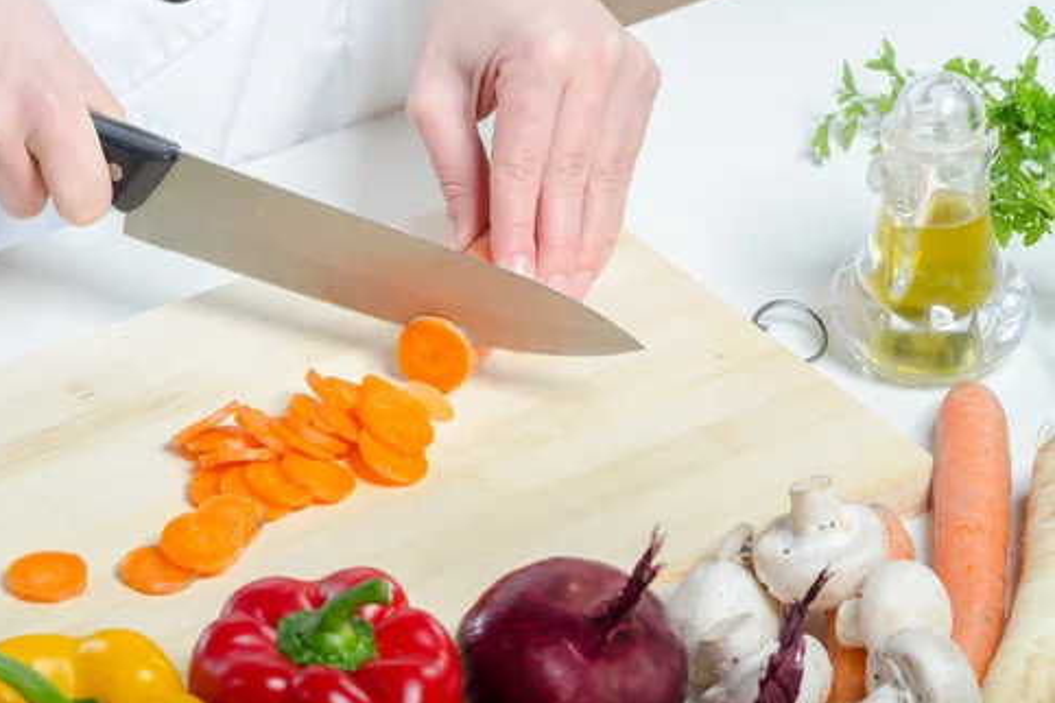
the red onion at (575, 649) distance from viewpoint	101.9 cm.
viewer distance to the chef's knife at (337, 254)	124.0 cm.
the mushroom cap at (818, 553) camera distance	107.9 cm.
